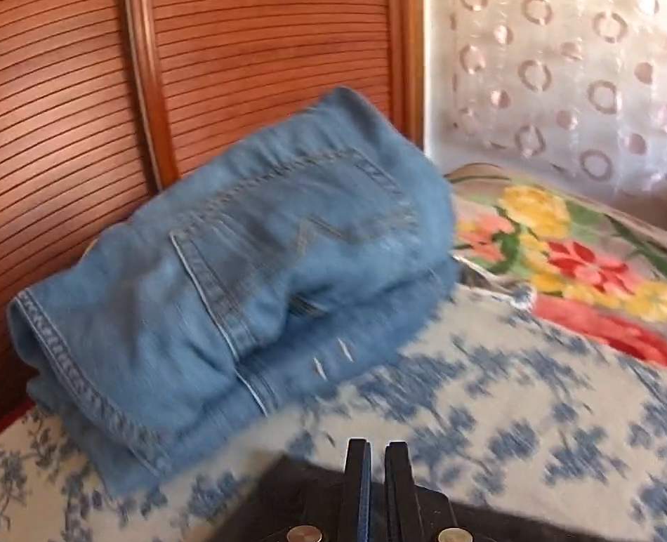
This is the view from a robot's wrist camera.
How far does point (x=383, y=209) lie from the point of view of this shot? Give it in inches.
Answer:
9.8 inches
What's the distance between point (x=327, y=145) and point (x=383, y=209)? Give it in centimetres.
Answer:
6.9 centimetres
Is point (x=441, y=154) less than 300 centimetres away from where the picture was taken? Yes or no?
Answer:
yes
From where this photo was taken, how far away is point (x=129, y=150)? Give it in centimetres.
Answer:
71.3 centimetres
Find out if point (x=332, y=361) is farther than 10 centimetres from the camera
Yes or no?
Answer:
yes
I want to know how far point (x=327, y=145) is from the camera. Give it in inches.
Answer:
11.2 inches
